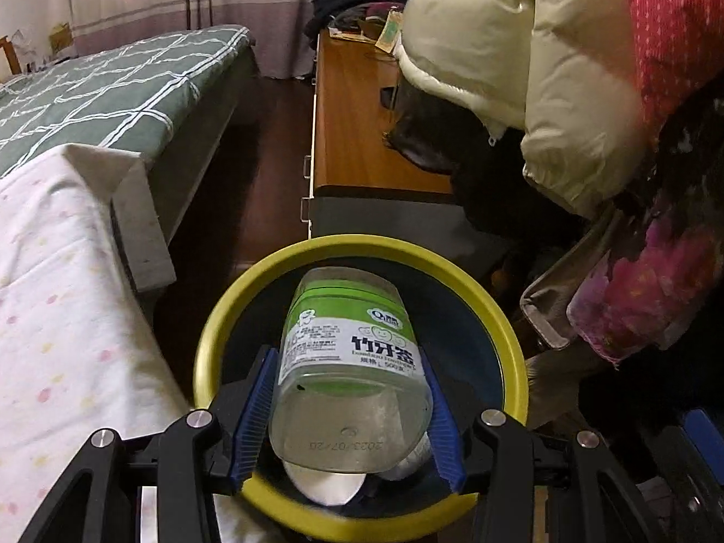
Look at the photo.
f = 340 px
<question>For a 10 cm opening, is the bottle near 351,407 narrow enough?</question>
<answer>Yes</answer>
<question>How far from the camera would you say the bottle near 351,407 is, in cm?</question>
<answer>Roughly 8.7 cm.</answer>
